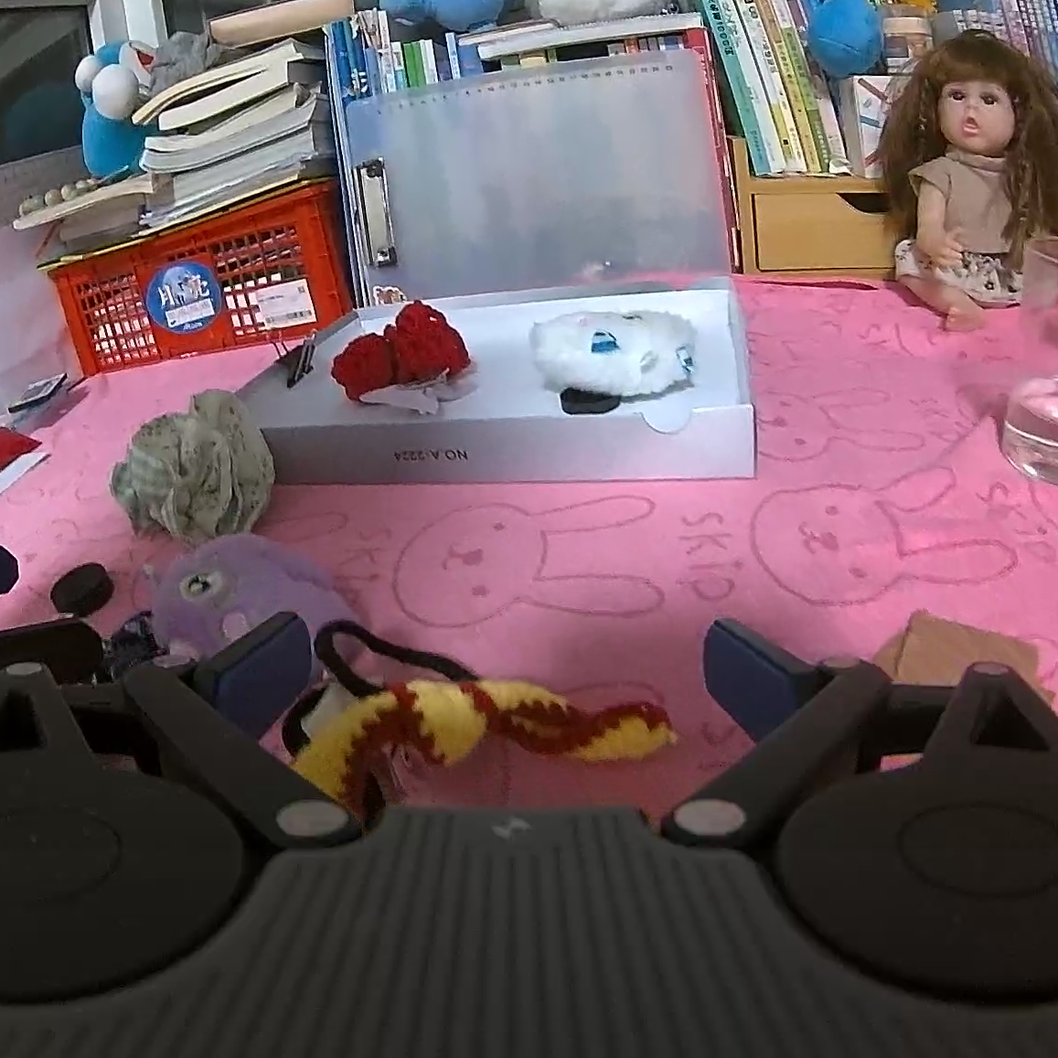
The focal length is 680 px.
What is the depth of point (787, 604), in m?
0.21
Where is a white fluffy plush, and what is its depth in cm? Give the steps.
Pixel: (640, 353)
Edges: (533, 354), (693, 354)
Span in pixels = 693 - 533 = 160 px
Real span ≈ 8.6 cm
Distance = focal length × real span / span in pixels = 680 × 8.6 / 160 = 36.5 cm
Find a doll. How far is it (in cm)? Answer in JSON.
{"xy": [986, 159], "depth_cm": 39.7}
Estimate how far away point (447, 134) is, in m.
0.55
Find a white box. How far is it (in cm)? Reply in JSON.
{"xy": [864, 97], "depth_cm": 47.4}
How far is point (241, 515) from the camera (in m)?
0.31
